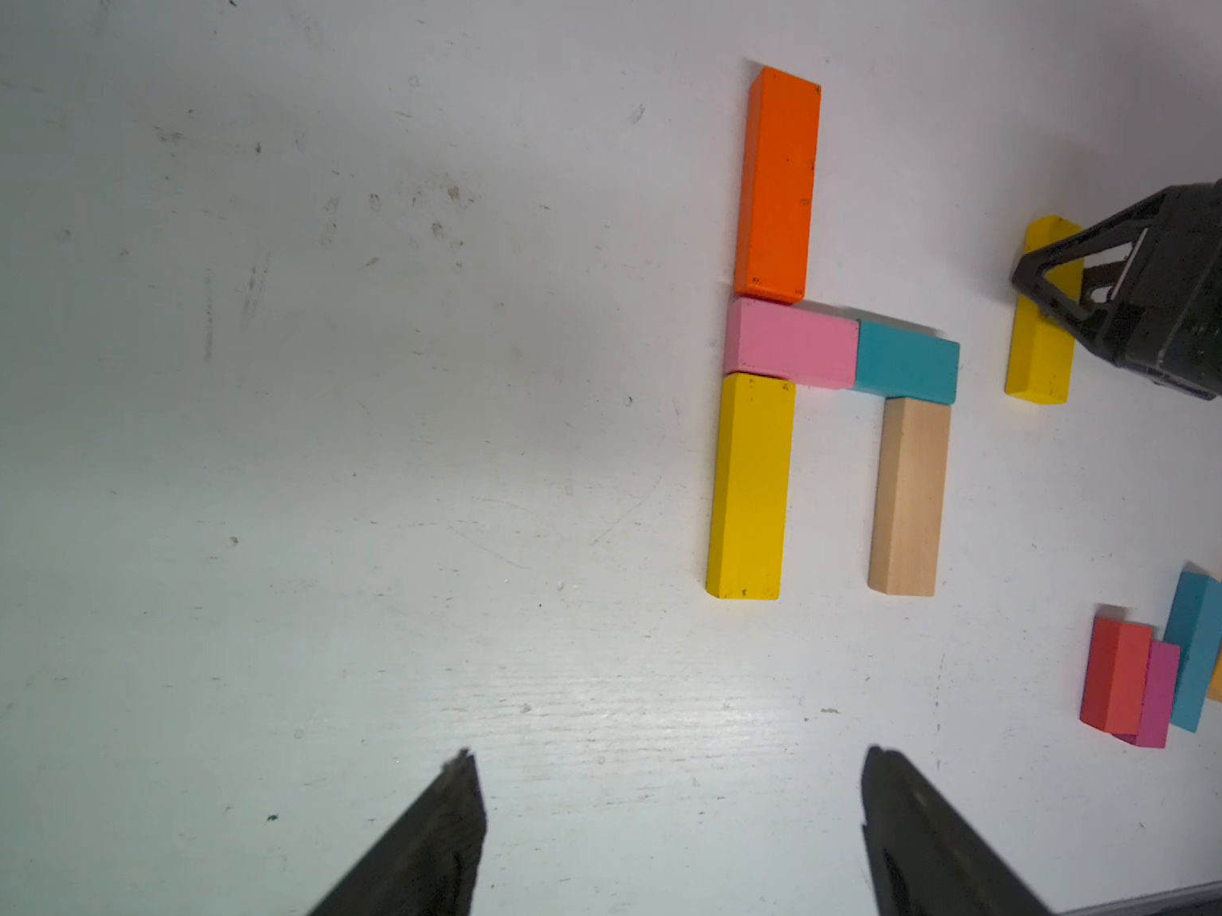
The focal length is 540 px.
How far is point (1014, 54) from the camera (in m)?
0.284
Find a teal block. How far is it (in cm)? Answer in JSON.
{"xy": [907, 362], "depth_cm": 25.2}
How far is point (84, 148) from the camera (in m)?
0.166
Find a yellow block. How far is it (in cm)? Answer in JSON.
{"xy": [757, 399], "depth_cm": 22.7}
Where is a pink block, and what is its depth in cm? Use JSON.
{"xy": [784, 342], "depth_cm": 22.9}
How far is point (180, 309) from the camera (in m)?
0.175
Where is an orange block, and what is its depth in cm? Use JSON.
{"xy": [784, 98], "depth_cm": 22.8}
